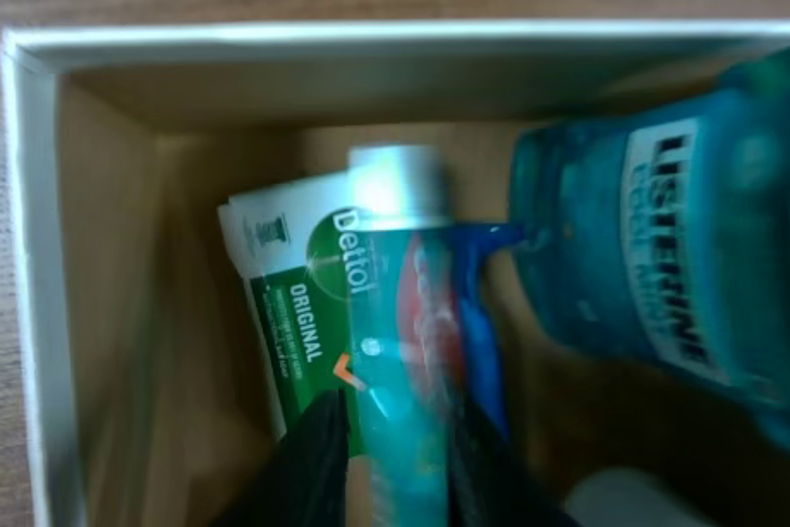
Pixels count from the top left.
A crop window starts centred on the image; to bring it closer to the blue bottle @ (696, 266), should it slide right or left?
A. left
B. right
B.
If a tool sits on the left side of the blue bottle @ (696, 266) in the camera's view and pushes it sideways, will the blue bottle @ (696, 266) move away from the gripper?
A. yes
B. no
A.
